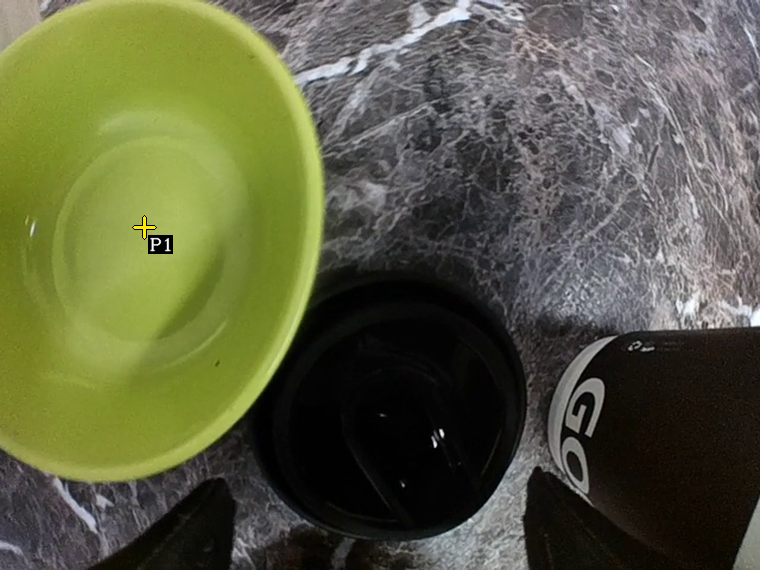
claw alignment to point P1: left by 2.8 in, up by 2.3 in
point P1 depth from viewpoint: 4.3 in
